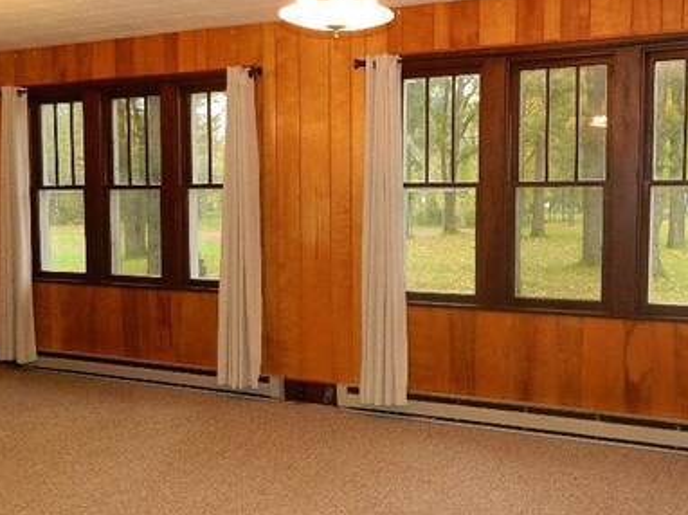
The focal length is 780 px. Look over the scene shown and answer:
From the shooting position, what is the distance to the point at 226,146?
18.9 ft

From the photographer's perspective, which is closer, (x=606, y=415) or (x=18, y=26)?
(x=606, y=415)

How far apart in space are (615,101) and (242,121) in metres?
2.57

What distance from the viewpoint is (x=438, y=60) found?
5232 mm

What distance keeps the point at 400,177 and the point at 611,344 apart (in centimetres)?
171

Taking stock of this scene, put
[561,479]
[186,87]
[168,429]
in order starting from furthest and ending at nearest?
[186,87] > [168,429] > [561,479]

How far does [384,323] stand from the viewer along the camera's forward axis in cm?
526

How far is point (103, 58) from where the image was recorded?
6391 mm

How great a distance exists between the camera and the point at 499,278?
5099mm

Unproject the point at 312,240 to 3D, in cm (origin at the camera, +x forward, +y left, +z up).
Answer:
(568, 23, 12)

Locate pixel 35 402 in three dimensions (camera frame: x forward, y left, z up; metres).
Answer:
(5.74, 2.26, -1.06)

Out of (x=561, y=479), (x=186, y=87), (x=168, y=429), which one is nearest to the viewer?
(x=561, y=479)

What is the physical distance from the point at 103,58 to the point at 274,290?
243 cm

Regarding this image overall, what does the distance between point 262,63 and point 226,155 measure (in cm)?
73

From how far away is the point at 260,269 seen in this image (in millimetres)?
5751

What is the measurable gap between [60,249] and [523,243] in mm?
4108

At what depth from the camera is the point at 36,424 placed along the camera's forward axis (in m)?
5.18

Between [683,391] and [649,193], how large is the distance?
1192 millimetres

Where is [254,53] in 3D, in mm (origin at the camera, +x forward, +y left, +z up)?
(5790, 659, 1509)

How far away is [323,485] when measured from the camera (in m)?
4.08

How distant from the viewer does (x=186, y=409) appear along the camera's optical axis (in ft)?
18.2

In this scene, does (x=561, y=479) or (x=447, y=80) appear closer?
(x=561, y=479)

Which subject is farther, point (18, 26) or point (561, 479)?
point (18, 26)
